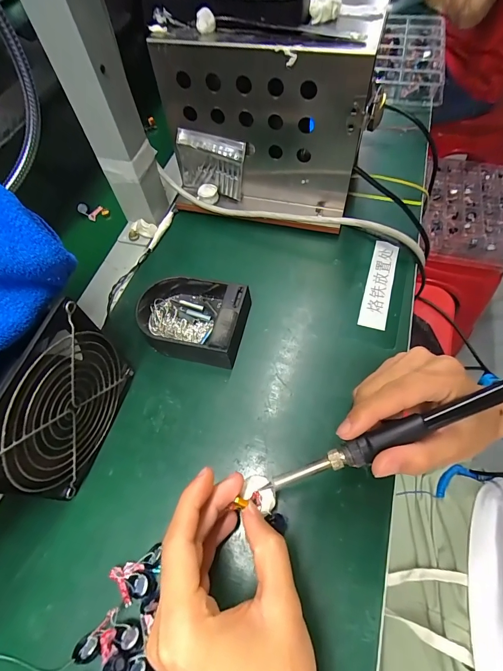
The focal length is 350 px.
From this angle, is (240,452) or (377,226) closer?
(240,452)

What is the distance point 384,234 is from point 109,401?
316mm

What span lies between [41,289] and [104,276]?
0.590 ft

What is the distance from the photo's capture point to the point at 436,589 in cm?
38.4

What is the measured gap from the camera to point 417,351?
253 mm

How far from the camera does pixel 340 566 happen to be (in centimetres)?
24.4

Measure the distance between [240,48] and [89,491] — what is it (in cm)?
38.8

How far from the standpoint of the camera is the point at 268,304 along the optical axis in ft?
1.16

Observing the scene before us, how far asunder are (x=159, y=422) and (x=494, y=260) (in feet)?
2.55

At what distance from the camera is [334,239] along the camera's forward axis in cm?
39.9

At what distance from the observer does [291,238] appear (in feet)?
1.37

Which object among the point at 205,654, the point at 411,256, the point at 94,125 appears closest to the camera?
the point at 205,654

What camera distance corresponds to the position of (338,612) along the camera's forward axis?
230 mm

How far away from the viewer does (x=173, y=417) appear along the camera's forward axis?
304mm

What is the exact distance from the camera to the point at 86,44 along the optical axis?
0.27 metres

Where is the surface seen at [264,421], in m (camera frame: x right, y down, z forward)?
(0.011, 0.074, 0.298)

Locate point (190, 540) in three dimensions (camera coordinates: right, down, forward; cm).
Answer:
(-3.3, 11.0, 18.6)

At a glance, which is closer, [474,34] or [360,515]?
[360,515]

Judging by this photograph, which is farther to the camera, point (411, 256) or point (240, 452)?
point (411, 256)

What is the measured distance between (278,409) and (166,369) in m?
0.11

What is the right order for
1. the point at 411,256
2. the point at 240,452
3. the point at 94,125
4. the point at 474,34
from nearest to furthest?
the point at 240,452, the point at 94,125, the point at 411,256, the point at 474,34

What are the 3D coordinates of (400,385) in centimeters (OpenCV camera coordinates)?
(10.0, 3.4, 23.3)

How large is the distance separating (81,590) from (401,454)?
241mm
